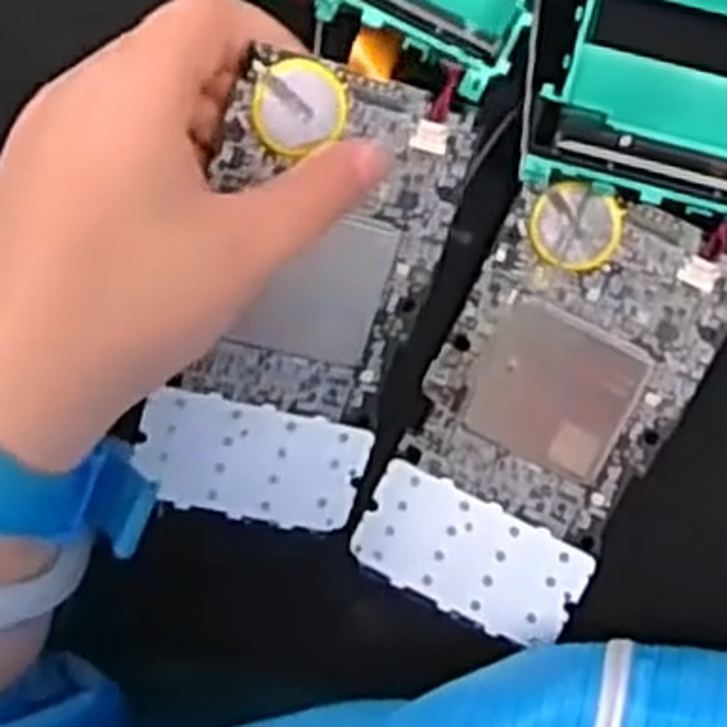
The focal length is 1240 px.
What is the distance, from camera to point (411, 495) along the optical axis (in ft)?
1.19

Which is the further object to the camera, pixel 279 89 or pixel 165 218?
pixel 279 89

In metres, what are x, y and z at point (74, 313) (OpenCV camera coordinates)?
(-0.065, -0.011, 0.281)

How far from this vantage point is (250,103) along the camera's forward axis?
0.32m

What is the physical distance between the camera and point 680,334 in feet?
1.12

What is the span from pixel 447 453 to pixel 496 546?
0.101 feet

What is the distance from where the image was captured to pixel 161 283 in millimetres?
285

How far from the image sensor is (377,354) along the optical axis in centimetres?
35.1

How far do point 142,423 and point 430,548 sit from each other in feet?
0.30

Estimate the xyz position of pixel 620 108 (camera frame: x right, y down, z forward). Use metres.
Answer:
(0.069, -0.068, 0.334)

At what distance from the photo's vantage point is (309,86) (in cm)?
31.8

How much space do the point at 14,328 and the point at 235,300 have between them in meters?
0.05

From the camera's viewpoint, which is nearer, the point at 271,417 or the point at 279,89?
the point at 279,89

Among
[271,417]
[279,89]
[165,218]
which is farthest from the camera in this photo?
[271,417]

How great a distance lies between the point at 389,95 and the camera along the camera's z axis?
12.93 inches

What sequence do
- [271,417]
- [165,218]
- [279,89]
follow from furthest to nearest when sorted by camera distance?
[271,417] → [279,89] → [165,218]

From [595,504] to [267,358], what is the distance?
101mm

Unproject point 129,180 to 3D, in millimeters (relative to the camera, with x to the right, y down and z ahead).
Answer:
(-53, -41, 281)

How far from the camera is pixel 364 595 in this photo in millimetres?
368

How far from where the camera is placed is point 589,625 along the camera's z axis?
1.184 ft

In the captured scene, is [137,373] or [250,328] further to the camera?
[250,328]

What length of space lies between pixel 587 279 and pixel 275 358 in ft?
0.29

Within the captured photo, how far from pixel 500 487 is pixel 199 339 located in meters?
0.11
